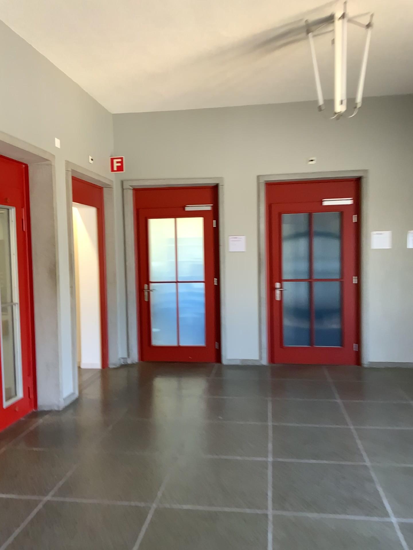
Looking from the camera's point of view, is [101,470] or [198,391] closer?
[101,470]

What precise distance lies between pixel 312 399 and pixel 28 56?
4068mm

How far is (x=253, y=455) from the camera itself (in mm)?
3338

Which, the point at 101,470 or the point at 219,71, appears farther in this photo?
the point at 219,71

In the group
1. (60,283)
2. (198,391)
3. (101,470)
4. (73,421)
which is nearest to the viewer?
(101,470)

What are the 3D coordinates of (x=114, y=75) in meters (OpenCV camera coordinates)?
(-0.96, -2.04, 4.81)

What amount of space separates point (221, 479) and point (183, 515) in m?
0.46

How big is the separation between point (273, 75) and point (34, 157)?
2.55m

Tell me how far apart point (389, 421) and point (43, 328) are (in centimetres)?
325

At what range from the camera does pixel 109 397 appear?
4.70 meters

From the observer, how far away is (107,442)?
361 cm

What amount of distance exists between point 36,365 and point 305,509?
112 inches

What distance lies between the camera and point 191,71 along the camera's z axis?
15.3ft

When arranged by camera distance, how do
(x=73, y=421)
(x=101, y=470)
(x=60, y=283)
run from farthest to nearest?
1. (x=60, y=283)
2. (x=73, y=421)
3. (x=101, y=470)

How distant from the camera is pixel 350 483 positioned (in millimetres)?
2924

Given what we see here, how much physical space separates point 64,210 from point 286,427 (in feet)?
9.45

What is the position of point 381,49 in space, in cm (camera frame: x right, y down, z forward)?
(161, -202, 421)

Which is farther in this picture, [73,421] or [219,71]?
[219,71]

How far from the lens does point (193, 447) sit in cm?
350

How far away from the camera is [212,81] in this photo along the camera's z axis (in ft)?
16.4

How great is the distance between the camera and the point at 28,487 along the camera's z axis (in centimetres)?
293

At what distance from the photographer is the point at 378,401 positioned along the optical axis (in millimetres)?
4406

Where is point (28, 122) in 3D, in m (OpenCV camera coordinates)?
(-1.52, -1.26, 3.93)
